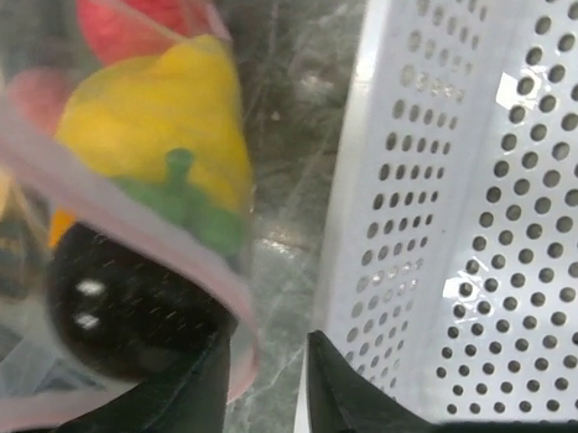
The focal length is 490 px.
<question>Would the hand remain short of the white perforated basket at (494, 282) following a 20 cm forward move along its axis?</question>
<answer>No.</answer>
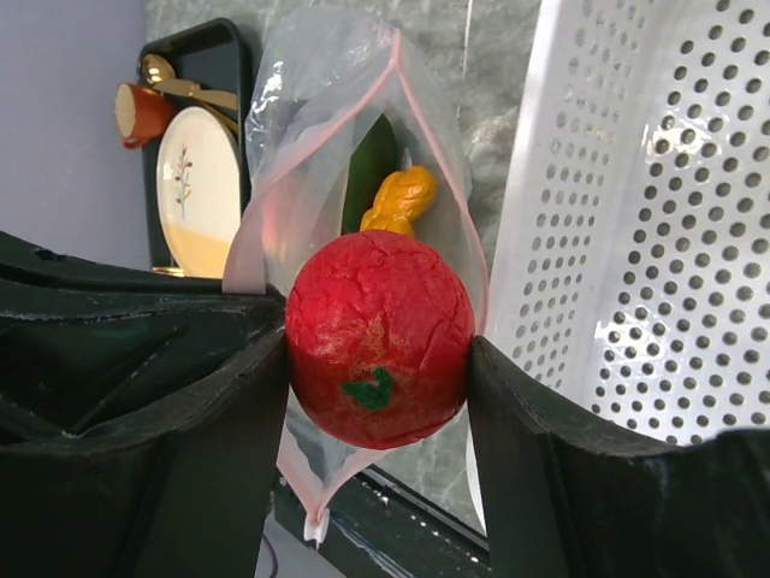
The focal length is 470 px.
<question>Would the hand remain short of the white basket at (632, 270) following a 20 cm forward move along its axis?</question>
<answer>No.</answer>
